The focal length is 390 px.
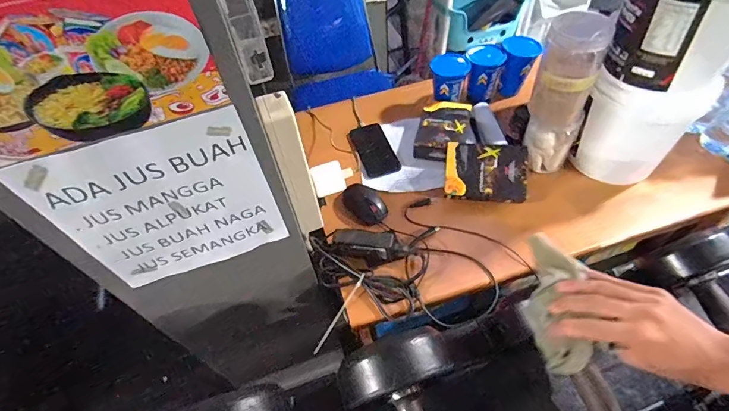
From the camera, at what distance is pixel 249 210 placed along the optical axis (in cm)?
47.7

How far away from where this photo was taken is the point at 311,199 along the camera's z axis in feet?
1.978

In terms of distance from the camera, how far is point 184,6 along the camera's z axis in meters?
0.286

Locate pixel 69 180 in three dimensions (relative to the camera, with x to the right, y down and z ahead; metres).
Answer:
(-0.273, -0.023, 0.363)

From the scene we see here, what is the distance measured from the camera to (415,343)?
0.435 m

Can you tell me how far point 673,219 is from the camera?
2.393 feet

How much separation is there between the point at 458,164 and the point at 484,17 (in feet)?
4.682

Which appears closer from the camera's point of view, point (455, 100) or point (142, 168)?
point (142, 168)

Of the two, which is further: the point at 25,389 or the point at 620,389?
the point at 25,389

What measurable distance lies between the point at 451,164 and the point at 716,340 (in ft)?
1.536

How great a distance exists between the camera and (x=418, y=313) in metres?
0.633

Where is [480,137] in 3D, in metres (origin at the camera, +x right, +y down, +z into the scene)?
(0.261, -0.152, 0.879)

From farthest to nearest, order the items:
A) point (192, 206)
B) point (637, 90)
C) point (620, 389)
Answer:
point (637, 90), point (620, 389), point (192, 206)

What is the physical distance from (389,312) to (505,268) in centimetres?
21.2

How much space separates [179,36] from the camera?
301mm

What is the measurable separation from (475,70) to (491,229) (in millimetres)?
391

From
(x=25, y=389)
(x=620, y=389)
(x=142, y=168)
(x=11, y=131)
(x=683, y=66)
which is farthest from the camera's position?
(x=25, y=389)

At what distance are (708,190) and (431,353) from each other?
68.7 centimetres

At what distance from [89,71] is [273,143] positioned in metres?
0.231

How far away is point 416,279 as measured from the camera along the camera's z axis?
2.220 feet

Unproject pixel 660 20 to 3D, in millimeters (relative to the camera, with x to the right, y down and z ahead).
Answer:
(408, -255, 540)

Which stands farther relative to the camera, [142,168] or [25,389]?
[25,389]

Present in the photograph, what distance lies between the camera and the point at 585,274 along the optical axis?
435 mm
